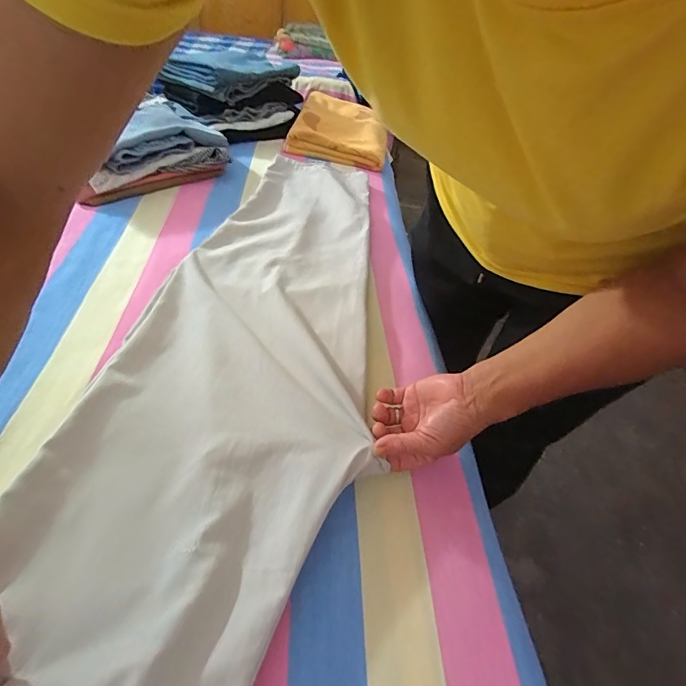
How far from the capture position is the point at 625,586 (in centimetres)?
89.6

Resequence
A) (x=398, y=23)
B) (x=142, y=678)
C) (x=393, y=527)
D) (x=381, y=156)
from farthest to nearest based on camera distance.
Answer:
(x=381, y=156) > (x=393, y=527) > (x=142, y=678) > (x=398, y=23)

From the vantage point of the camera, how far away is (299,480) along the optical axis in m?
0.373

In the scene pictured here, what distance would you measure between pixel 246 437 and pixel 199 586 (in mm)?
129

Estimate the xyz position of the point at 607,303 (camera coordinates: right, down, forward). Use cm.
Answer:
(20.1, -3.0, 32.8)

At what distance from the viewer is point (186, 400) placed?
0.439m

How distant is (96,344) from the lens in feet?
1.620

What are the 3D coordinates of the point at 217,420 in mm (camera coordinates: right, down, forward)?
(-122, 76, 419)

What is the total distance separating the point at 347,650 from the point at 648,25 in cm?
37.9

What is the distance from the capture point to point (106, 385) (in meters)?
0.434

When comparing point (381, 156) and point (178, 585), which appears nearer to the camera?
point (178, 585)

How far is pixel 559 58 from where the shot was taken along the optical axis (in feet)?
0.500

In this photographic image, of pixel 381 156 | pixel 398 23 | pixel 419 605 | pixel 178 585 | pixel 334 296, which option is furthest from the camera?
pixel 381 156

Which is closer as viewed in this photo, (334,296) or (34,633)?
(34,633)

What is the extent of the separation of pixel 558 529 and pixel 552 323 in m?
0.765

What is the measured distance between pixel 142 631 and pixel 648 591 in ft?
3.420

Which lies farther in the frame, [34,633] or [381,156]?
[381,156]

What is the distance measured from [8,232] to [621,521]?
1.193 metres

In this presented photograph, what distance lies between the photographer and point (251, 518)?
360 mm

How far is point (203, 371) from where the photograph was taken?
18.38 inches

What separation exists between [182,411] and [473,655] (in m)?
0.323

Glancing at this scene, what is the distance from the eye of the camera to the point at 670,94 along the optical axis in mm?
148

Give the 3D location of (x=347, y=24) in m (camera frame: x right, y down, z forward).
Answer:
(0.002, -0.158, 0.215)
